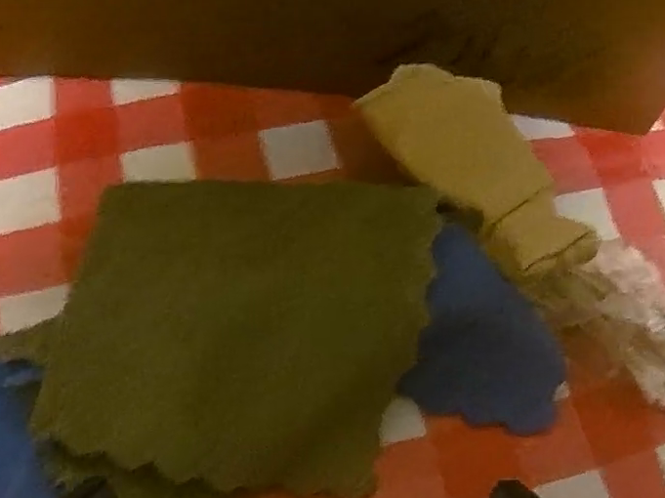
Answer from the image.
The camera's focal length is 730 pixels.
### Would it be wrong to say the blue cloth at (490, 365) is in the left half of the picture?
yes

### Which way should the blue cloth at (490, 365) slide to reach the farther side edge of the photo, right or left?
left

